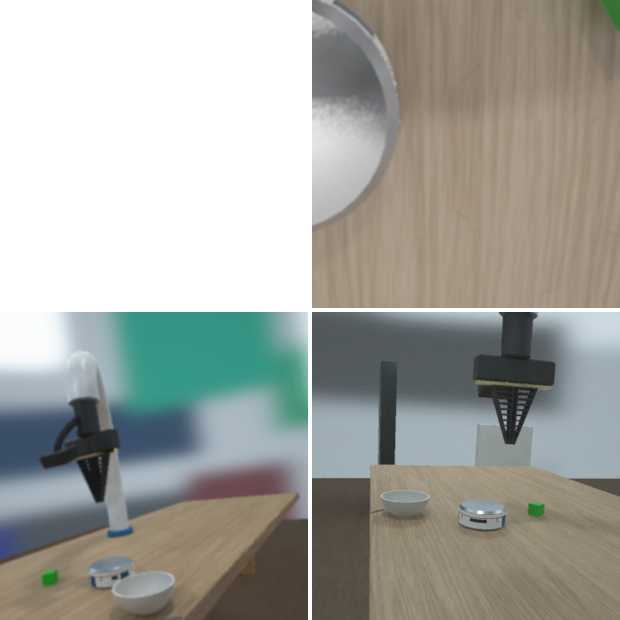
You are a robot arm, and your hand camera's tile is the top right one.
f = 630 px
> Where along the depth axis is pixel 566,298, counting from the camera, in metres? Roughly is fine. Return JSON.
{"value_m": 0.27}
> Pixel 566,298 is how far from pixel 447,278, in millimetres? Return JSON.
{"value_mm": 55}
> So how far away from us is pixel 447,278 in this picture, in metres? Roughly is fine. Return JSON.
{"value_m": 0.26}
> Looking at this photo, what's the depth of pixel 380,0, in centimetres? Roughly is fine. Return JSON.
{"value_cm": 22}
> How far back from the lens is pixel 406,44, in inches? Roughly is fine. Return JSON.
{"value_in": 9}
